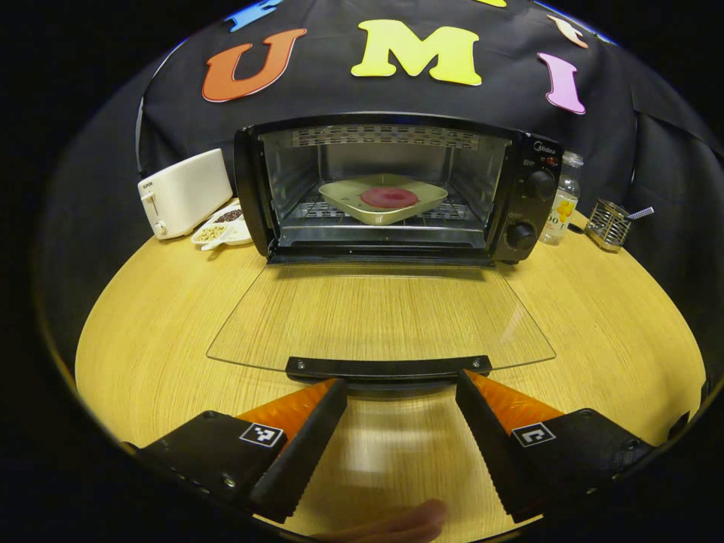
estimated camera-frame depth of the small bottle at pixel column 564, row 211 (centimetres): 26
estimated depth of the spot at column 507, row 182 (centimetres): 18
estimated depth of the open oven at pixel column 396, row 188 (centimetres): 31
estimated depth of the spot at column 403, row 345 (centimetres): 19
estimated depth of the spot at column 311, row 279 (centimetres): 27
